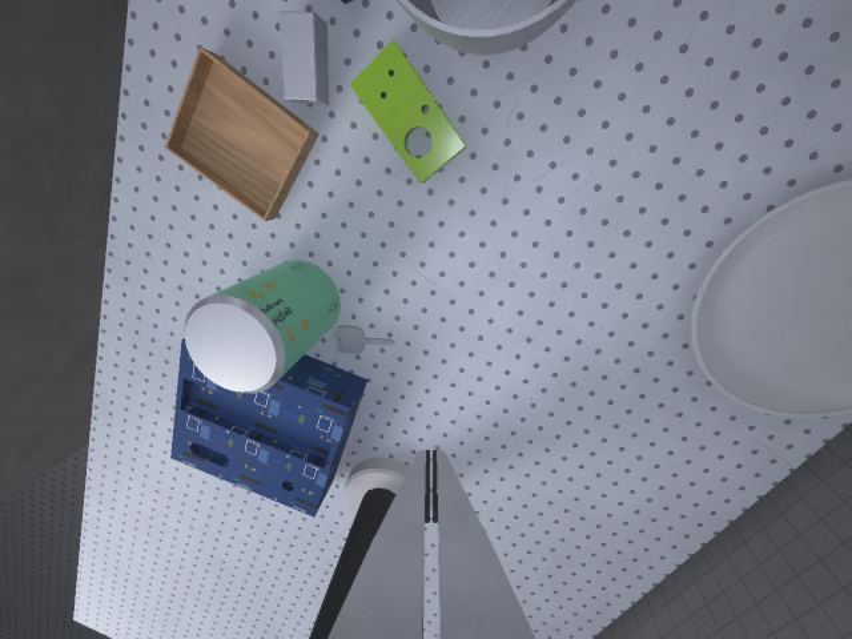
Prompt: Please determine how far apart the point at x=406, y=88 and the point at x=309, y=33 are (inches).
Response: 2.9

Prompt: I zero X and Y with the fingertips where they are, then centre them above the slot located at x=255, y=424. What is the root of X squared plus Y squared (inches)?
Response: 8.6

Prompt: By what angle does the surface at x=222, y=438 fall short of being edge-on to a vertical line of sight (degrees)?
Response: 90

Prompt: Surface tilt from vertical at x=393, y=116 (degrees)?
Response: 90

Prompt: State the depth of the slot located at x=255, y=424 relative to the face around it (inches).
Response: 0.4

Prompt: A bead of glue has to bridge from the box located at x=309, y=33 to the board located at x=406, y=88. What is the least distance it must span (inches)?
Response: 0.8

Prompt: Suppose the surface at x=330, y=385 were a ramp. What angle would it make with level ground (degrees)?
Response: 90

